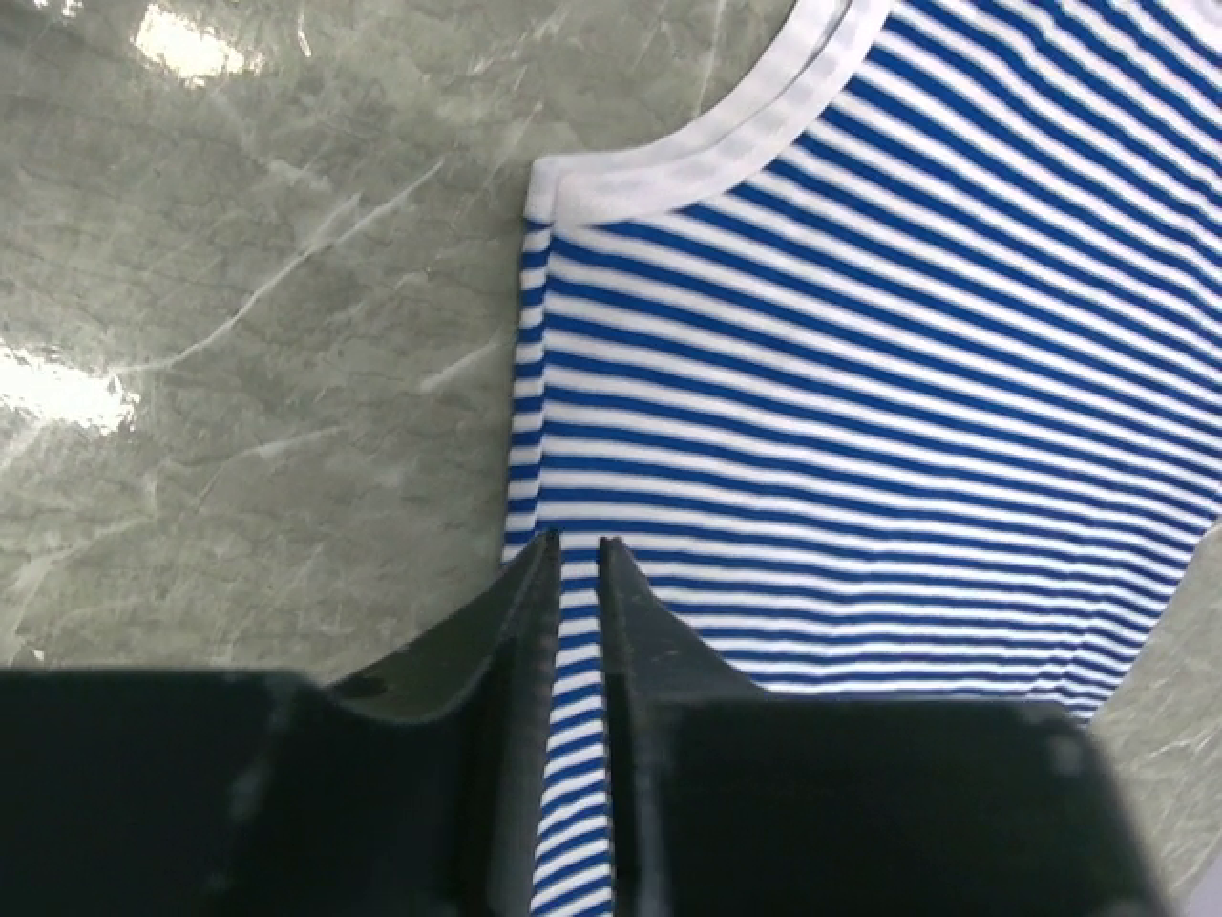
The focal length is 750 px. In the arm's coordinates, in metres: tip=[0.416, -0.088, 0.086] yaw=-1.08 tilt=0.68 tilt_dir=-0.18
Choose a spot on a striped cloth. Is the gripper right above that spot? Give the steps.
Striped cloth: at (867, 344)
Going straight down, the gripper lands at: (474, 442)
Error right in the picture ≈ 0.136 m
Error up in the picture ≈ 0.017 m
Picture right, in the arm's axes = (cos(yaw), sin(yaw)) = (cos(-1.08), sin(-1.08)) = (0.471, -0.882)
Picture up, in the arm's axes = (-sin(yaw), cos(yaw)) = (0.882, 0.471)
Move = error right * picture right + error up * picture up = 0.136 * (0.471, -0.882) + 0.017 * (0.882, 0.471) = (0.079, -0.112) m
New position = tip + move = (0.416, -0.088) + (0.079, -0.112) = (0.495, -0.200) m
Length of the move = sqrt(0.079^2 + (-0.112)^2) = 0.137 m
Lined up (within 0.02 m)? 0.137 >= 0.02, so no
